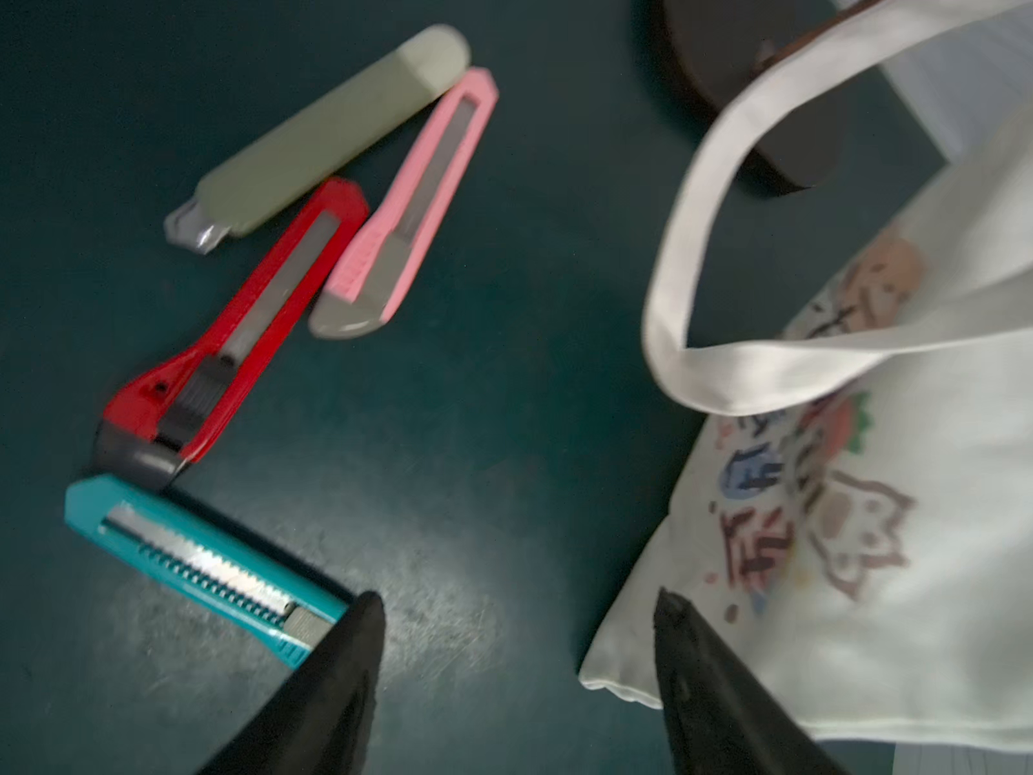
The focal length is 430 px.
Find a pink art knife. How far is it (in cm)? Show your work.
Location: (378, 265)
Edge pixels: (338, 338), (486, 70)
Size in pixels = √((486 - 338)² + (338 - 70)²) = 306 px
True size ≈ 16.0 cm
Distance = focal length · true size / size in pixels = 430 · 16.0 / 306 = 22.5 cm
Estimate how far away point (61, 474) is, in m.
0.178
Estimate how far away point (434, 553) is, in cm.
24.7
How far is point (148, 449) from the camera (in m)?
0.182
